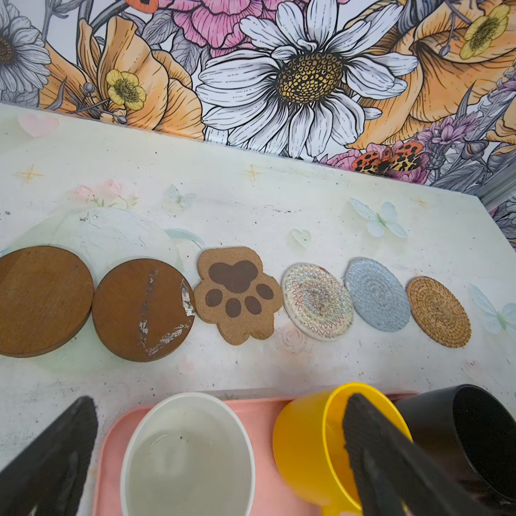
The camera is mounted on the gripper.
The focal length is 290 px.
To center on the tray seen at [251, 409], the arm must translate right.
To line up with the white cup seen at [188, 470], the gripper must shift left.
You point straight at the black cup seen at [489, 439] after moving 10 inches to the right and 7 inches down.
Relative to the jaws and in their own frame, the yellow mug seen at [311, 457] is 3 inches to the right, 5 inches down and 3 inches forward.
